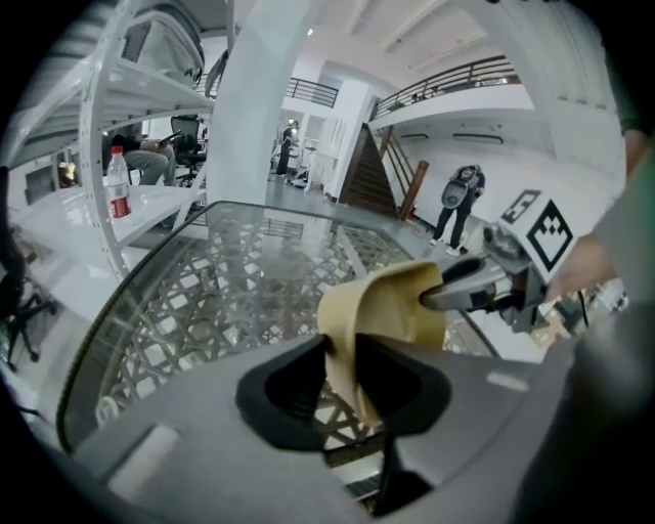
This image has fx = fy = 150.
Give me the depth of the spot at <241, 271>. Approx. 0.228 metres.
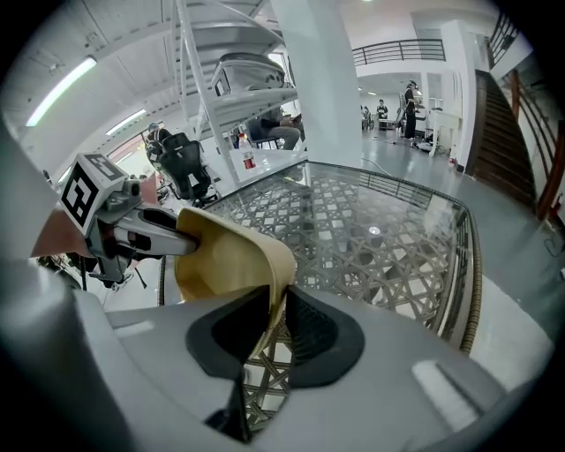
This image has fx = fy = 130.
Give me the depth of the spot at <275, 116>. Approx. 1.516 metres.
